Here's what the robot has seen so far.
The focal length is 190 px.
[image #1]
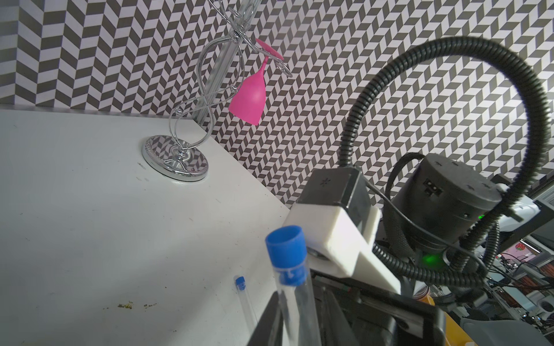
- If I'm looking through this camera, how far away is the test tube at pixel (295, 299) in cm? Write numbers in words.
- seven centimetres
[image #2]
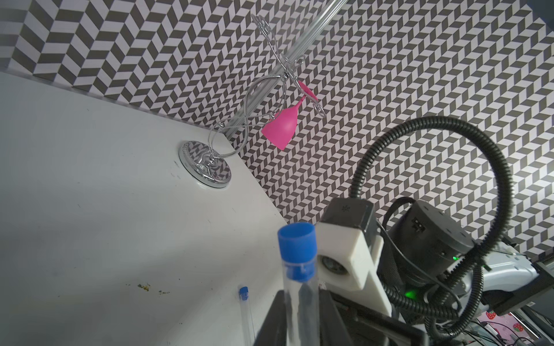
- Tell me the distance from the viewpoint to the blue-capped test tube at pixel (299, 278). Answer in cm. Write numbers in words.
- seven centimetres
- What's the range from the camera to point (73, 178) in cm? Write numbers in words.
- twenty-eight centimetres
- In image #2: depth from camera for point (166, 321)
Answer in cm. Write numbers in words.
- twenty-six centimetres
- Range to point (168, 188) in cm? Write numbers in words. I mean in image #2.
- forty centimetres
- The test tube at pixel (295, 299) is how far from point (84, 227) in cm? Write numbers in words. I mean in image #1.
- thirty-seven centimetres
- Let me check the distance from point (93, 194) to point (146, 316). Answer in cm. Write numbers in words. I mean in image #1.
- twenty-one centimetres
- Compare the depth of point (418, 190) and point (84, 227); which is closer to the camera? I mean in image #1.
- point (418, 190)
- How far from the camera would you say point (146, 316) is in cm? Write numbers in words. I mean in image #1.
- twenty-five centimetres
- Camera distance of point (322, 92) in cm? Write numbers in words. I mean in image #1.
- sixty-three centimetres
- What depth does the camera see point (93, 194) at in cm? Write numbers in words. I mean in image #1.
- thirty-two centimetres
